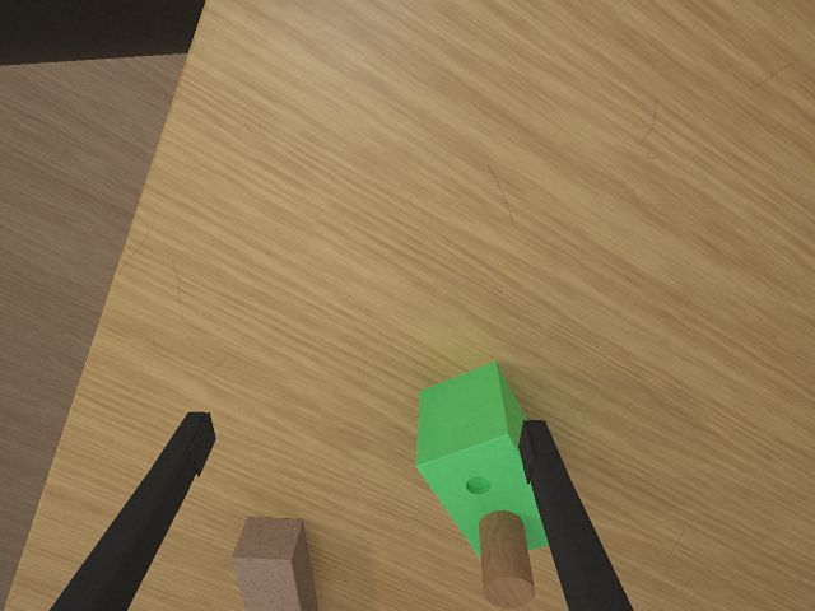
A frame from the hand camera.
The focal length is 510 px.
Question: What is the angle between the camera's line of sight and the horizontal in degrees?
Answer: 62

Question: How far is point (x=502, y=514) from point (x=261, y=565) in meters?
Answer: 0.191

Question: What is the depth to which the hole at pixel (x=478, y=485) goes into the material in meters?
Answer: 0.005

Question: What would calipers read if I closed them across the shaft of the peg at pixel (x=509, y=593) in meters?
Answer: 0.025

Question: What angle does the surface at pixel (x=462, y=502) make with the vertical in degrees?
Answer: 90

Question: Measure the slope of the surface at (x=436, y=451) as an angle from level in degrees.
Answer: 90

